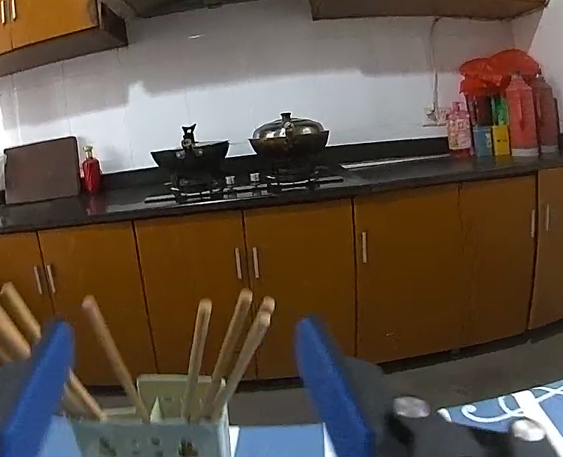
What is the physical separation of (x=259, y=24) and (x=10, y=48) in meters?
1.129

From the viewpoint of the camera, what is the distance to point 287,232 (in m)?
1.466

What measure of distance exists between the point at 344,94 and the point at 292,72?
262mm

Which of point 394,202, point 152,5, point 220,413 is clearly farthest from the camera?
point 152,5

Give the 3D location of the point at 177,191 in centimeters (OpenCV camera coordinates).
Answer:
(-39.4, -14.4, 160.6)

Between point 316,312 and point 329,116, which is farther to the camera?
point 329,116

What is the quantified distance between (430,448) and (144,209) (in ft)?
4.675

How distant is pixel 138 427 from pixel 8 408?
0.815 ft

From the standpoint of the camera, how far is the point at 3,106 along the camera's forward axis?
1.815 metres

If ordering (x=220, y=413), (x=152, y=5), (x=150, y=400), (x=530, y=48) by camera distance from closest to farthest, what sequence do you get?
(x=220, y=413) < (x=150, y=400) < (x=152, y=5) < (x=530, y=48)

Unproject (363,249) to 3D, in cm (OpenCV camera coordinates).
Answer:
(29.1, 7.4, 150.0)

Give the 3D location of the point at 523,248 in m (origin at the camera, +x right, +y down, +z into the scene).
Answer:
(0.991, 0.083, 1.546)

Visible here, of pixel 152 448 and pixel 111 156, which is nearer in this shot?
pixel 152 448

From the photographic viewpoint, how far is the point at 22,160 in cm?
181.8

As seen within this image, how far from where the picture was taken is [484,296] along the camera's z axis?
157.7 centimetres

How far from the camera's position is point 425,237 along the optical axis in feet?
4.944

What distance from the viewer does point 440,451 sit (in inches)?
3.10

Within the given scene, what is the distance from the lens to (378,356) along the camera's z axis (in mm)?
1601

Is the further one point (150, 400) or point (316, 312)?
point (316, 312)

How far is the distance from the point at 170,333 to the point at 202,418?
128.7 centimetres

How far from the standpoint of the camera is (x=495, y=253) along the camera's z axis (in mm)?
1541

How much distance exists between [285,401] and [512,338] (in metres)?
1.063

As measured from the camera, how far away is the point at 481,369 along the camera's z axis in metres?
1.549
